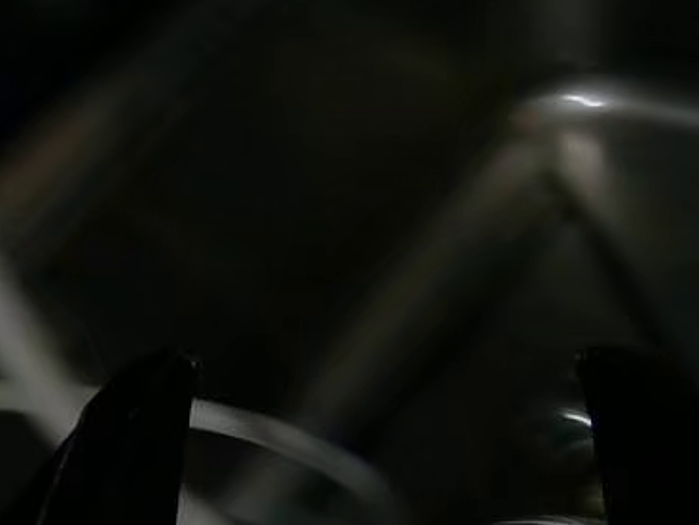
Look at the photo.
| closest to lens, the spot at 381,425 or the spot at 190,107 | The spot at 190,107 |
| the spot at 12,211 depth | 0.26 metres |
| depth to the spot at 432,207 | 0.43 metres |
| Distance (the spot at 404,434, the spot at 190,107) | 0.19 metres |
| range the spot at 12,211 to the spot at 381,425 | 0.21 metres |
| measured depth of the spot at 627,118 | 0.45 metres |
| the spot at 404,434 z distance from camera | 0.38 metres |
